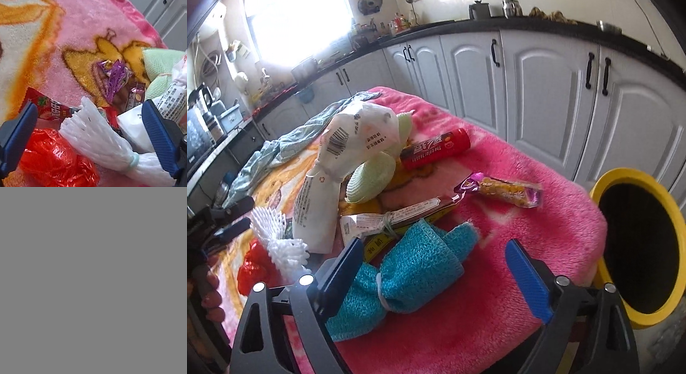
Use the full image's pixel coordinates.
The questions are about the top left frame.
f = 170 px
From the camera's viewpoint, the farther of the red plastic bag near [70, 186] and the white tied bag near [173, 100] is the white tied bag.
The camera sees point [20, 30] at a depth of 23 cm.
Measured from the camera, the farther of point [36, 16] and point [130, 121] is point [36, 16].
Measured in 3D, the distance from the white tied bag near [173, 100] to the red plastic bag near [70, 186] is 14 cm.
